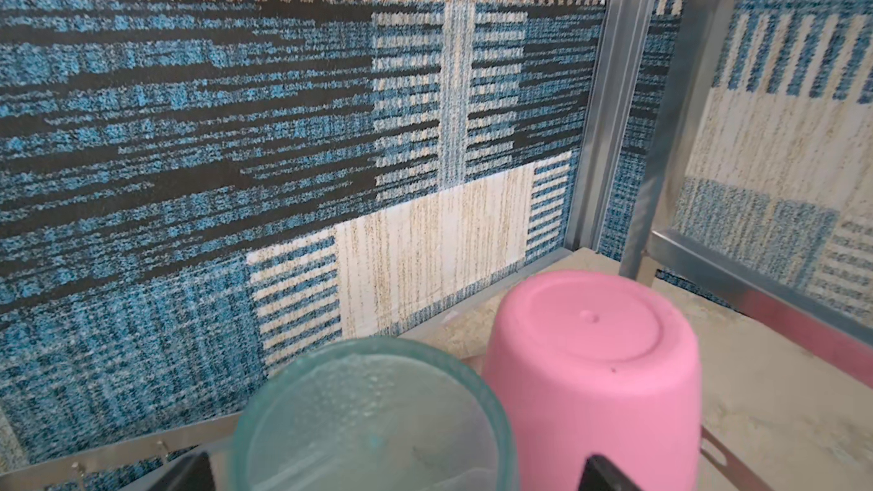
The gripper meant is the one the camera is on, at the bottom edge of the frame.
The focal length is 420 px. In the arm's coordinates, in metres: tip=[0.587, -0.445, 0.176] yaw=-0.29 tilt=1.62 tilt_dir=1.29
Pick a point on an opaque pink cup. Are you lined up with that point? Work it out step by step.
Opaque pink cup: pixel (592, 368)
Going straight down, the gripper lands at: (389, 479)
Offset right in the image ≈ 0.058 m
Offset up in the image ≈ 0.028 m
Image right, in the arm's axes = (cos(yaw), sin(yaw)) = (cos(-0.29), sin(-0.29)) = (0.958, -0.286)
Image up, in the arm's axes = (-sin(yaw), cos(yaw)) = (0.286, 0.958)
Move = offset right * image right + offset up * image up = 0.058 * (0.958, -0.286) + 0.028 * (0.286, 0.958) = (0.064, 0.010) m
Target = tip + move = (0.587, -0.445) + (0.064, 0.010) = (0.651, -0.435) m
Distance to move = sqrt(0.064^2 + 0.010^2) = 0.065 m
Lined up (within 0.02 m)? 0.065 >= 0.02, so no
